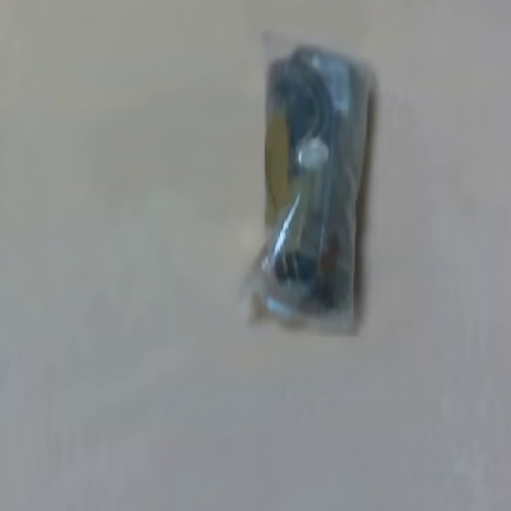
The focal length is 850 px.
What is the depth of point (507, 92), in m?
0.400
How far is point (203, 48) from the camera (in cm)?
42.5
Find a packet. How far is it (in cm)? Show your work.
Location: (314, 183)
Endpoints: (301, 322), (322, 49)
Apparent span = sqrt((322 - 301)**2 + (322 - 49)**2) = 274 px
Real span ~ 11.7 cm
Depth = focal length * real span / apparent span = 850 * 11.7 / 274 = 36.3 cm
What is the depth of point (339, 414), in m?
0.339
